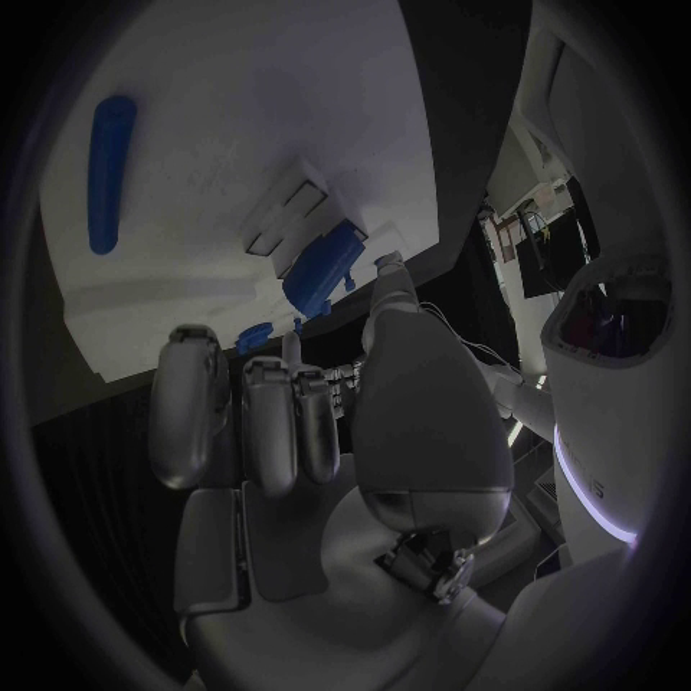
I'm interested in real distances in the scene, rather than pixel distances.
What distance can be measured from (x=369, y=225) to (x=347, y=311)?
15.18 inches

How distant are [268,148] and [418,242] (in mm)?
241

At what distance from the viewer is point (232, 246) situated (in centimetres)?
11.4

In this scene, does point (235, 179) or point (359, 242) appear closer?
point (235, 179)

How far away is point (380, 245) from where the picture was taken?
0.202 meters

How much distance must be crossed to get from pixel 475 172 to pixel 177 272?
0.263 m

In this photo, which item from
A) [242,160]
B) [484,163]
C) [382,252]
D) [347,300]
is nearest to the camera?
[242,160]

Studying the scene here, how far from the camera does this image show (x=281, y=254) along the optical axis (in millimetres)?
126

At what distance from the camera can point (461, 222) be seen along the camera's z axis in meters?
0.240

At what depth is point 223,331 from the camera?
0.240m

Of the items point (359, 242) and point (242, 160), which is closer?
point (242, 160)

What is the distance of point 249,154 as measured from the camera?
0.066m

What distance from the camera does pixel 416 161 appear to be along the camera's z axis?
4.26 inches

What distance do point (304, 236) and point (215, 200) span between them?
0.059 meters

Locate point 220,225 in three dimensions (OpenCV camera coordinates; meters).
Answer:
(-0.071, -0.057, 0.093)

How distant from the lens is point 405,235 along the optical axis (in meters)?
0.215

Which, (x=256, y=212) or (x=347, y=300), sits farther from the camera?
(x=347, y=300)

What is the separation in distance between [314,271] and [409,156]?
0.093 metres

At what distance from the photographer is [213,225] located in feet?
0.294

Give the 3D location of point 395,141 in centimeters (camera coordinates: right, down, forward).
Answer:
(3.2, -9.7, 8.8)

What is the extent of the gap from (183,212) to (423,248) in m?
0.316

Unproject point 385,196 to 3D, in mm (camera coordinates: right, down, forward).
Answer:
(35, -95, 136)

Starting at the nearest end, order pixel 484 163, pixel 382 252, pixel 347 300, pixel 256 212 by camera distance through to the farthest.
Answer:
1. pixel 256 212
2. pixel 484 163
3. pixel 382 252
4. pixel 347 300
